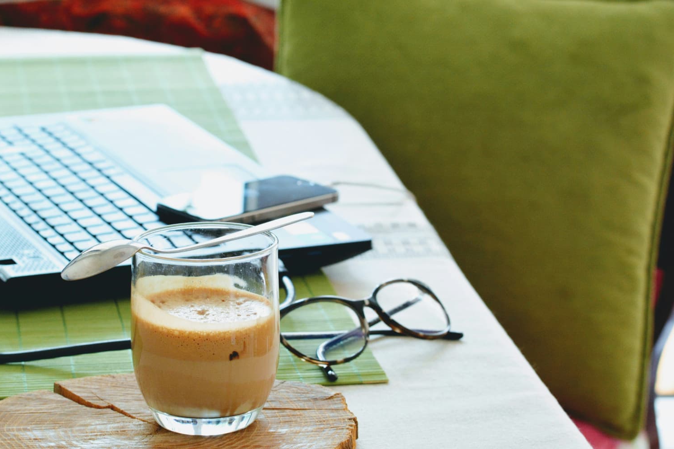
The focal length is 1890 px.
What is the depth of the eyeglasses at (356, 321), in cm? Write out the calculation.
Edges: (288, 350), (438, 299)
True size across the line of sight ≈ 9.4 cm
Size in pixels = √((438 − 288)² + (350 − 299)²) = 158 px
Depth = focal length × true size ÷ size in pixels = 1890 × 9.4 ÷ 158 = 112.4 cm
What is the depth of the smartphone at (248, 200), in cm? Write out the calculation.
Edges: (158, 203), (337, 200)
True size across the line of sight ≈ 11.7 cm
Size in pixels = √((337 − 158)² + (203 − 200)²) = 179 px
Depth = focal length × true size ÷ size in pixels = 1890 × 11.7 ÷ 179 = 123.5 cm
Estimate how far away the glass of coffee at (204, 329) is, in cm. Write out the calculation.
Edges: (204, 222), (204, 436)
True size across the line of sight ≈ 10.8 cm
Size in pixels = 436 − 222 = 214 px
Depth = focal length × true size ÷ size in pixels = 1890 × 10.8 ÷ 214 = 95.4 cm
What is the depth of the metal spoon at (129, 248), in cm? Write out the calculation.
Edges: (61, 274), (311, 212)
True size across the line of sight ≈ 12.8 cm
Size in pixels = √((311 − 61)² + (274 − 212)²) = 258 px
Depth = focal length × true size ÷ size in pixels = 1890 × 12.8 ÷ 258 = 93.8 cm
